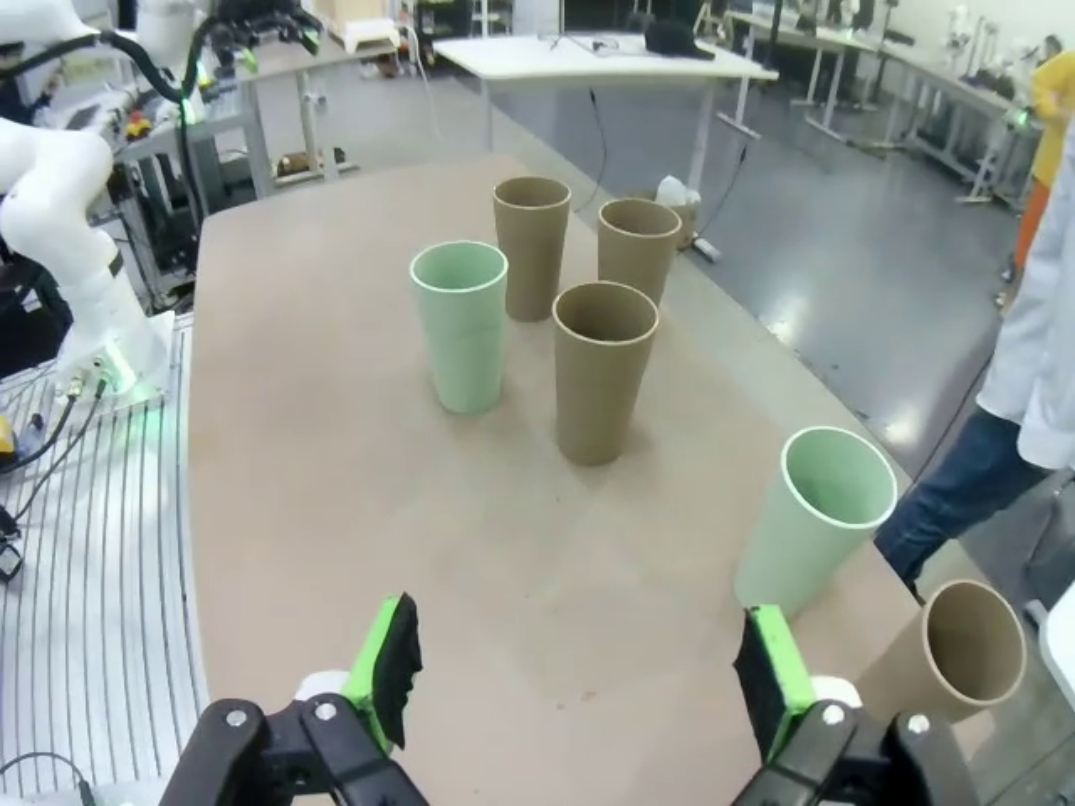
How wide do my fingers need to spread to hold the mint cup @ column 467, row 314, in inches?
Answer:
Roughly 3.0 in.
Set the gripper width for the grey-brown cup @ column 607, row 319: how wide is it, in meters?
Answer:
0.072 m wide.
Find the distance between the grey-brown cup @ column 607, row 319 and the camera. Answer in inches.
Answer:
20.9 in or so.
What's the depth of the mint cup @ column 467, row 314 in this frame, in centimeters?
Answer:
Roughly 51.7 cm from the viewpoint.
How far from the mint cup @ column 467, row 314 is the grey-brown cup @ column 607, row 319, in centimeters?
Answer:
About 12.4 cm, straight-line.
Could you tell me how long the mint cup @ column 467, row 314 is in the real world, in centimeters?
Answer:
Somewhere around 17.1 cm.
